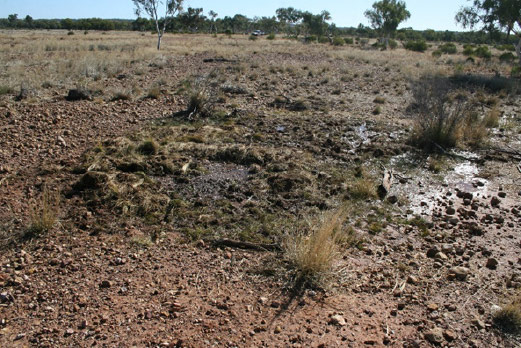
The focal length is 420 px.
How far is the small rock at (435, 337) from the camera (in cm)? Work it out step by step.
Endpoints: (424, 336), (444, 336)
Real span ≈ 14.6 cm
Apparent span = 444 - 424 = 20 px
Depth = focal length × real span / apparent span = 420 × 14.6 / 20 = 306.6 cm
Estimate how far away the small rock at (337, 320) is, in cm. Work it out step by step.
Endpoints: (329, 320), (345, 320)
Real span ≈ 12.2 cm
Apparent span = 345 - 329 = 16 px
Depth = focal length × real span / apparent span = 420 × 12.2 / 16 = 320.2 cm
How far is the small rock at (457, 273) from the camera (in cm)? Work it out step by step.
Endpoints: (448, 273), (469, 273)
Real span ≈ 19.9 cm
Apparent span = 469 - 448 = 21 px
Depth = focal length × real span / apparent span = 420 × 19.9 / 21 = 398.0 cm
